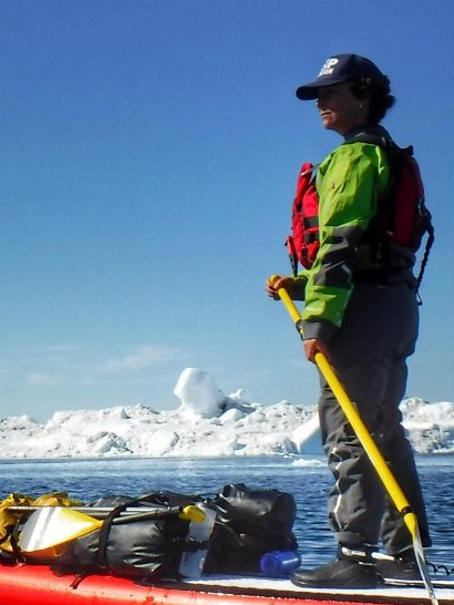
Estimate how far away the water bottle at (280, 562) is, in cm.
877.3
